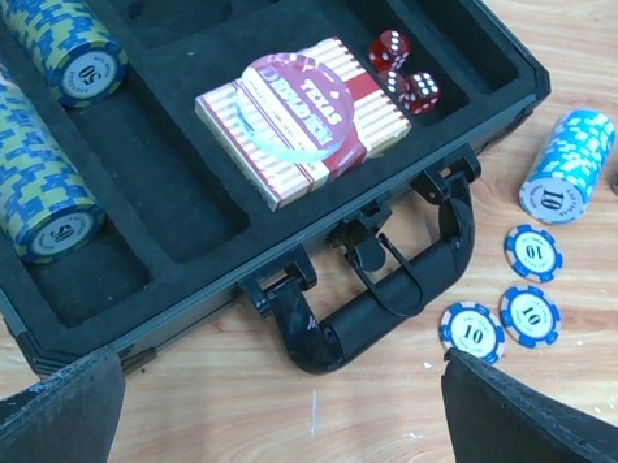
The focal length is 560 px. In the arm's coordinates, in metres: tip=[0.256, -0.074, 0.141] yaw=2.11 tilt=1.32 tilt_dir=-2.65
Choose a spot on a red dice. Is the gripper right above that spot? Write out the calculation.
Red dice: pixel (389, 50)
Spot straight below the gripper: (225, 444)
Offset right in the image ≈ 0.077 m
Offset up in the image ≈ 0.218 m
Image right, in the arm's axes = (cos(yaw), sin(yaw)) = (cos(2.11), sin(2.11)) = (-0.513, 0.858)
Image up, in the arm's axes = (-sin(yaw), cos(yaw)) = (-0.858, -0.513)
Move = offset right · image right + offset up · image up = 0.077 · (-0.513, 0.858) + 0.218 · (-0.858, -0.513) = (-0.227, -0.046) m
Goal = tip + move = (0.256, -0.074) + (-0.227, -0.046) = (0.029, -0.120) m
Length of the move = √((-0.227)² + (-0.046)²) = 0.232 m
Lined up (within 0.02 m)? 0.232 ≥ 0.02, so no
